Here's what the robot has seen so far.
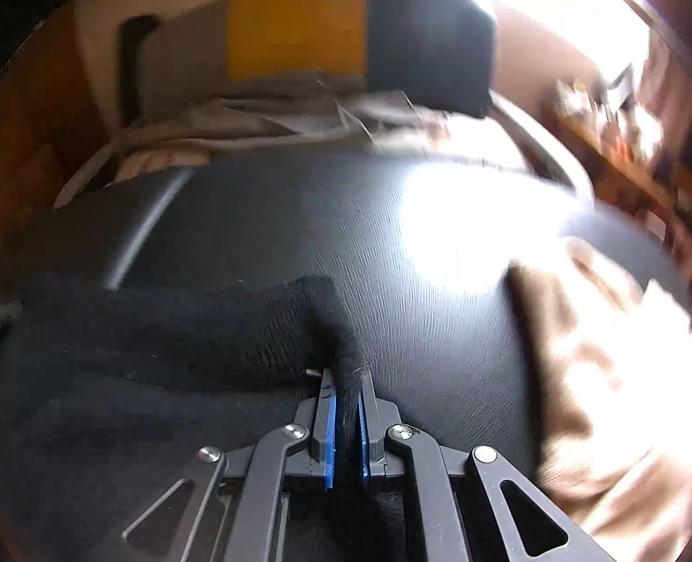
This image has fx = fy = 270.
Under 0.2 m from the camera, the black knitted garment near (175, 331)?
Yes.
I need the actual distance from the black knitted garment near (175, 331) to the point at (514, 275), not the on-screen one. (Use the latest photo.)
Approximately 0.222 m.
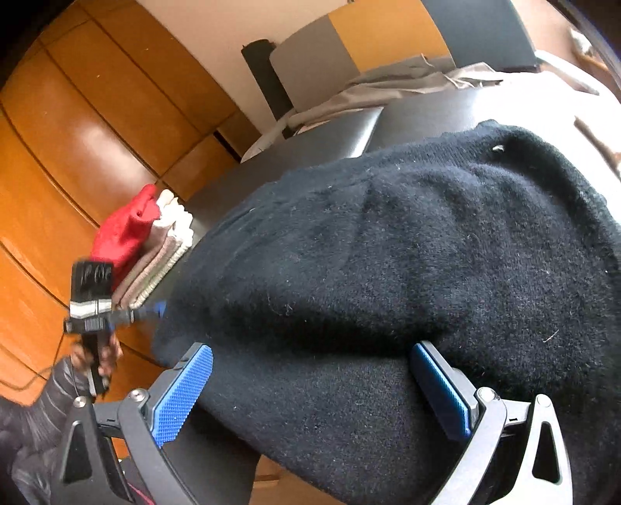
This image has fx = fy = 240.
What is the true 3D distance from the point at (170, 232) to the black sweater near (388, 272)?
Approximately 0.459 m.
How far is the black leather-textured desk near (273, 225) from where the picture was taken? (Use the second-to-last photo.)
Approximately 0.216 m.
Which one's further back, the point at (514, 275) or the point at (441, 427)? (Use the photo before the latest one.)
The point at (514, 275).
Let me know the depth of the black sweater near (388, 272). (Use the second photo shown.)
Approximately 0.118 m.
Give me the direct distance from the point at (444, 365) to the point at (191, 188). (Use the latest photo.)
Approximately 1.269 m.
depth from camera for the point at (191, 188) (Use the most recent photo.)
Approximately 1.066 m.
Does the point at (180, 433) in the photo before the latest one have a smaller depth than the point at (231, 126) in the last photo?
Yes.
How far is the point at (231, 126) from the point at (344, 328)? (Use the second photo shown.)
Approximately 1.455 m.
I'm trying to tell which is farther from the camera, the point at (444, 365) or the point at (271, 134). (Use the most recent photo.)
The point at (271, 134).
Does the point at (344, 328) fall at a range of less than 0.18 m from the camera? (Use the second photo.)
Yes.
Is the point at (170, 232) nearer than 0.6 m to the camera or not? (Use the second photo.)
Yes.
